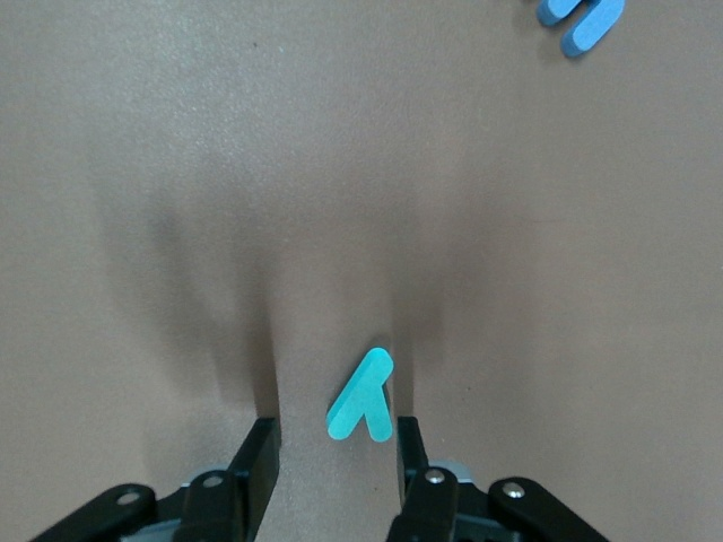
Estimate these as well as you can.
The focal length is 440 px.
How far from the camera would you say the spot at (242, 461) is?
A) 6.7 cm
B) 13.0 cm

B)

Does the spot at (554, 262) sit beyond the 30 cm mark from the camera?
A) No
B) Yes

A)

Under 30 cm from the camera, the spot at (26, 180)?
A) No
B) Yes

B)

